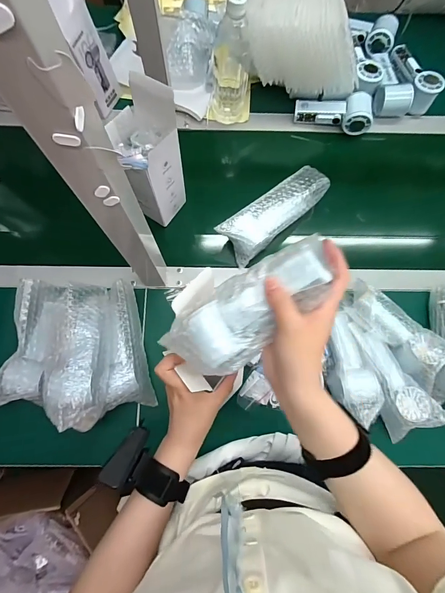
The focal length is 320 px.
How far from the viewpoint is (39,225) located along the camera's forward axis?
0.772 m

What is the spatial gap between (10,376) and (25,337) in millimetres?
62

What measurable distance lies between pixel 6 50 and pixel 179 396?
1.046 ft

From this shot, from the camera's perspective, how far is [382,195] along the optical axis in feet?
4.535

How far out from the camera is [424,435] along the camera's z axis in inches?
22.85

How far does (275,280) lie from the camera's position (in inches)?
11.08

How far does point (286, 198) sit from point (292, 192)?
0.017m

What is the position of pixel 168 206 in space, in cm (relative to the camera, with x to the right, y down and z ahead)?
(-9.8, -16.4, 58.8)

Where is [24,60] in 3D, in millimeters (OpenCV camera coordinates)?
(-105, -125, 170)

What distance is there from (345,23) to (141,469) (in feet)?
2.361

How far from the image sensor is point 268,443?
486 millimetres

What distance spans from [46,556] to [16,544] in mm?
79

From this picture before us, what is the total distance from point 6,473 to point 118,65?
131.3 centimetres

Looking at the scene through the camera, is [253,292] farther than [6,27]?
Yes

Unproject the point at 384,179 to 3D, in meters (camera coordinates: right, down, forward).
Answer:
(0.671, -0.483, 1.333)

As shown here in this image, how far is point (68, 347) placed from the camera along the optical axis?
0.454 m

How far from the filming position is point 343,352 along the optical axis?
527 millimetres

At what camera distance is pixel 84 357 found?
0.451 metres

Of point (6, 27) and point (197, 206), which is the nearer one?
point (6, 27)

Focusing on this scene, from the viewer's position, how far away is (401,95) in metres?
0.640

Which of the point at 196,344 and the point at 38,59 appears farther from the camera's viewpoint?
the point at 196,344

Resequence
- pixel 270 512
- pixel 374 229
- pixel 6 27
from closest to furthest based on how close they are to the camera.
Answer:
pixel 6 27 → pixel 270 512 → pixel 374 229

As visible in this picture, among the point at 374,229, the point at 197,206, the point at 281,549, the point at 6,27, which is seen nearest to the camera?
the point at 6,27
